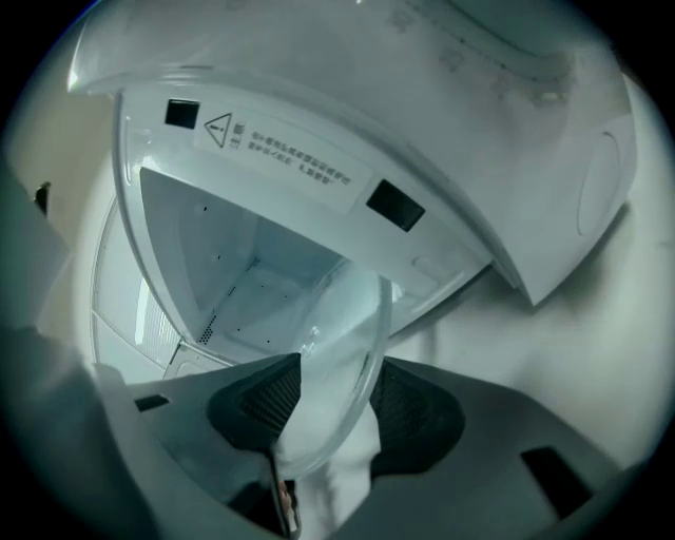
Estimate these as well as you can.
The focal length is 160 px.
Input: In terms of distance from the camera, does point <268, 290> exceed point <384, 199>?
Output: Yes
Input: How far apart, point to point, are point <299, 184> and point <333, 208>? In centimeters, please.
Output: My estimate is 1.8 cm.
Input: So how far away from us is point <448, 257> in this picture? In centimeters, please.
Output: That's 8.0 cm.
Input: Tell me how far into the scene point <262, 321> sits, measured from the camera. In centimeters, please.
Output: Approximately 33.6 cm.
Input: i need the depth for point <299, 184>
In centimeters, please.
Output: It's 6.1 cm away.
Input: i need the depth for point <333, 208>
In centimeters, please.
Output: I'd estimate 6.7 cm.
Input: distance camera point <471, 368>
In centimeters, please.
Output: Its depth is about 7.7 cm.
